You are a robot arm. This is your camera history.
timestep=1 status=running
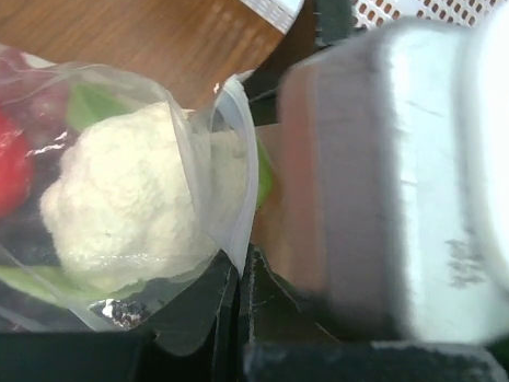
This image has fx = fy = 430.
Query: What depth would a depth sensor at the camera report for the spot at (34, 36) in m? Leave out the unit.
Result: 0.300
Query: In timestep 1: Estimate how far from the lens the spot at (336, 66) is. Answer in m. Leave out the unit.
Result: 0.060
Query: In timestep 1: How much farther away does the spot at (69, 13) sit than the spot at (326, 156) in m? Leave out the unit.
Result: 0.245
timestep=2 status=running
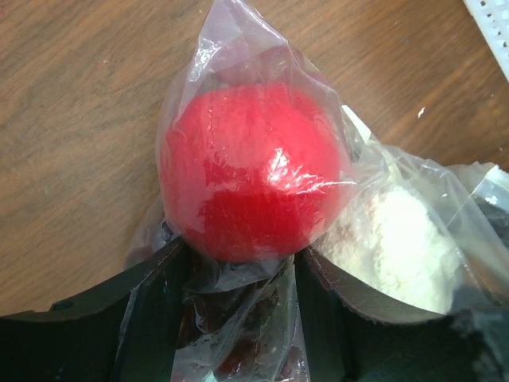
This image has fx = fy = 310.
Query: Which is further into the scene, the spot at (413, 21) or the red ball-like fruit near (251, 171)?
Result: spot at (413, 21)
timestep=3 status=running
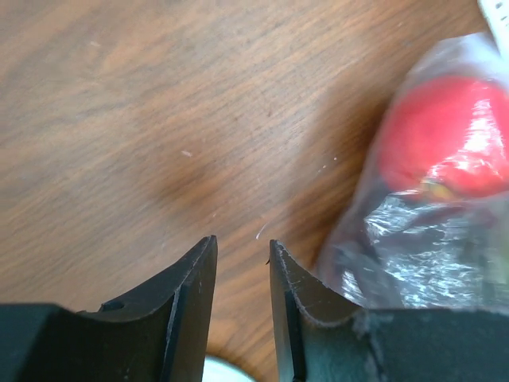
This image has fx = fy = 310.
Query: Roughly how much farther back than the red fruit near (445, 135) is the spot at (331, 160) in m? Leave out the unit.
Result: 0.053
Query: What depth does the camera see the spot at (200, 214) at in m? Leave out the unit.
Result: 0.211
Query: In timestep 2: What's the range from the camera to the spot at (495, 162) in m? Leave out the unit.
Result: 0.266
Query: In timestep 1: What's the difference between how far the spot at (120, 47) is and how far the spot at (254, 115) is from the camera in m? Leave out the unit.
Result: 0.133
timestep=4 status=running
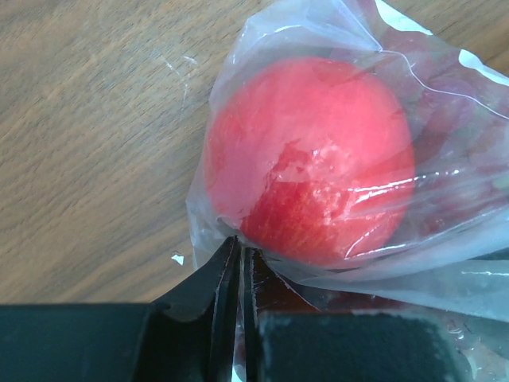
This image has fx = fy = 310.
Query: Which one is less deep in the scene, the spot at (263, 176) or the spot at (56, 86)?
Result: spot at (263, 176)
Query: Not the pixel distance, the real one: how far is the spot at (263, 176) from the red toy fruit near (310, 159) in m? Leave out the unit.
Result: 0.017
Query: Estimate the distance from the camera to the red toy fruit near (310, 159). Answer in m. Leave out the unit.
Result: 0.101
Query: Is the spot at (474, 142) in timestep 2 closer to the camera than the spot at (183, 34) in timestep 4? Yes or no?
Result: no
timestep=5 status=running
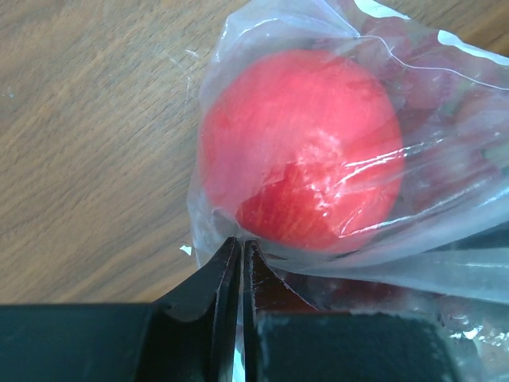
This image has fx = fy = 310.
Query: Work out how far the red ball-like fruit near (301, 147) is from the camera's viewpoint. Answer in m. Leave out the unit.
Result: 0.109
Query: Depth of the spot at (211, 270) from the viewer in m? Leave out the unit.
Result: 0.102
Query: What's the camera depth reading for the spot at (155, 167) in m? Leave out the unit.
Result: 0.168
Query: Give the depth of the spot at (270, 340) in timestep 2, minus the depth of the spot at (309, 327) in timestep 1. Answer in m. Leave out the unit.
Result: 0.063
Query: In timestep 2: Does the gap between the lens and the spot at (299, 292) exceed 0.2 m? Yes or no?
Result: no
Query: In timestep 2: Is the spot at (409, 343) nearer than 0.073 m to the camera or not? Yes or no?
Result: yes
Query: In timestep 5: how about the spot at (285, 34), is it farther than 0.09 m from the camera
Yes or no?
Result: yes
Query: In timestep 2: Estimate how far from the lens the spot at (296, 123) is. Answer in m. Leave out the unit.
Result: 0.116
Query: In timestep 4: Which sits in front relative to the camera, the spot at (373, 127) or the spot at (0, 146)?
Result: spot at (373, 127)
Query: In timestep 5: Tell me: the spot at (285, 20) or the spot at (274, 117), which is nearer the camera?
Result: spot at (274, 117)
